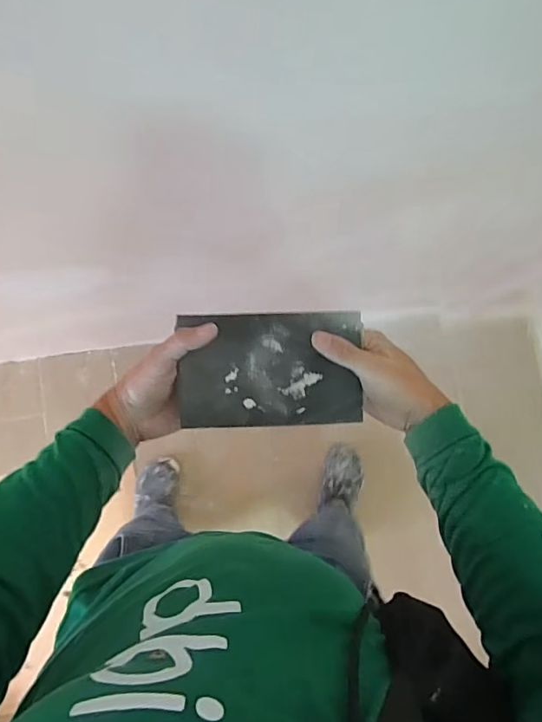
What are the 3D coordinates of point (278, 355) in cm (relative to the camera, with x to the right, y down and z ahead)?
(0.8, -0.5, 49.0)

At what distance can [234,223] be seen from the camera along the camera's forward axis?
1179 mm

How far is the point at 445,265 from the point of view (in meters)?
1.43

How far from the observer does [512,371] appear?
1.55 meters

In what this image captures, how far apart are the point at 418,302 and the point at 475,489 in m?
1.15

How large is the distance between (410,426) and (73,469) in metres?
0.32

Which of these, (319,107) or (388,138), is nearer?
(319,107)

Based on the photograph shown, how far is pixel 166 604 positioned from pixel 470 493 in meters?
0.27

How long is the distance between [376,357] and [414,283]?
3.532 feet

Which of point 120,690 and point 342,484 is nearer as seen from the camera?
point 120,690

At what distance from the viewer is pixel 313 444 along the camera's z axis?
1.48m

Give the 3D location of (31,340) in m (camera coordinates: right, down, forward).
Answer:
(-0.700, -0.061, 1.429)

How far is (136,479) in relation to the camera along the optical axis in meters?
1.34

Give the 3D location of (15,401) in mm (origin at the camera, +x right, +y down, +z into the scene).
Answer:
(-749, 120, 1429)

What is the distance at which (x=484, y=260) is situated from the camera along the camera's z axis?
139.3cm

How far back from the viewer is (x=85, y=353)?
139.4 centimetres

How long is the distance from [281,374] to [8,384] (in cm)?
120.5

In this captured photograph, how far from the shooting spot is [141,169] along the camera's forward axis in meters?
1.06

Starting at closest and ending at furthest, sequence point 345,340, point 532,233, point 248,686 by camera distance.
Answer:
1. point 248,686
2. point 345,340
3. point 532,233

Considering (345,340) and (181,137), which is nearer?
(345,340)

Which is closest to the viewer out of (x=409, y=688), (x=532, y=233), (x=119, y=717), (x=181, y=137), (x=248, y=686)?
(x=119, y=717)

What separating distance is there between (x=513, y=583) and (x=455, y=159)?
1.24m

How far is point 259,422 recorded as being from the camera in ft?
1.60
